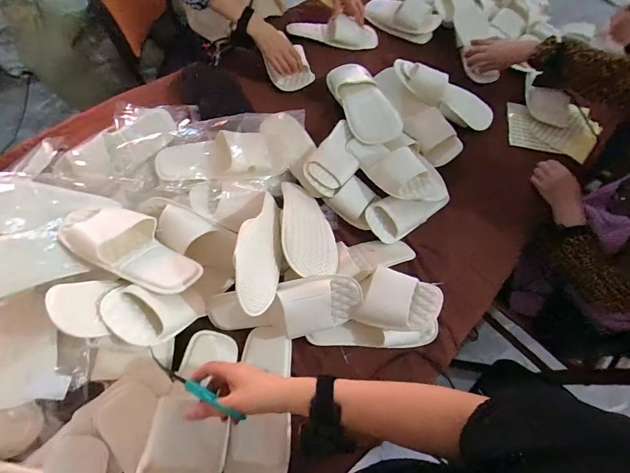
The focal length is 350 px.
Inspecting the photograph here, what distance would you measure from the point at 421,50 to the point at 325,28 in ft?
1.055

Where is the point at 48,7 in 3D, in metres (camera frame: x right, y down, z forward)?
(-0.922, -0.791, 1.223)

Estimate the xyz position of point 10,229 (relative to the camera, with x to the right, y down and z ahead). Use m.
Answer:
(-0.493, -0.012, 0.572)

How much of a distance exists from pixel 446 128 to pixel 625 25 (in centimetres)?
108.1

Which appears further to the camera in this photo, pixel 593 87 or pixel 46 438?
pixel 593 87

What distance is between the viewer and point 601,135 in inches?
37.58

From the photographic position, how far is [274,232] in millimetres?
649

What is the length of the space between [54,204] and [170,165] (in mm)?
216

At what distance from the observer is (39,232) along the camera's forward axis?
59.7cm

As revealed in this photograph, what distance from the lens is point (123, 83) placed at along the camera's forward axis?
1373 mm

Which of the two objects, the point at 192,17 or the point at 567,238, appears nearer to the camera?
the point at 567,238

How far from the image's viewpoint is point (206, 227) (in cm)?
64.4

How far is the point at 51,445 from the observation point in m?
0.500

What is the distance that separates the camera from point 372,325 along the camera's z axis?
24.76 inches

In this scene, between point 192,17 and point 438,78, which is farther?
point 192,17

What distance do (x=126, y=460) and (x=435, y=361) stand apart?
20.65 inches

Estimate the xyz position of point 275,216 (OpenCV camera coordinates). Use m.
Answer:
(-0.077, -0.039, 0.677)

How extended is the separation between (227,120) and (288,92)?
0.339 meters

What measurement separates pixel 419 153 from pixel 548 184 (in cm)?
30.7

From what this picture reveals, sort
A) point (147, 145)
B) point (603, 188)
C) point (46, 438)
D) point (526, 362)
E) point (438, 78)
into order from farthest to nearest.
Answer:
point (526, 362), point (603, 188), point (438, 78), point (147, 145), point (46, 438)

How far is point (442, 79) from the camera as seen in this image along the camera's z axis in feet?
2.883

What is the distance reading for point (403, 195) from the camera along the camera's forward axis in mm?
730

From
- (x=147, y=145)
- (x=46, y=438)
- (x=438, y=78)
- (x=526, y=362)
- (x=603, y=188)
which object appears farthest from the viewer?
(x=526, y=362)
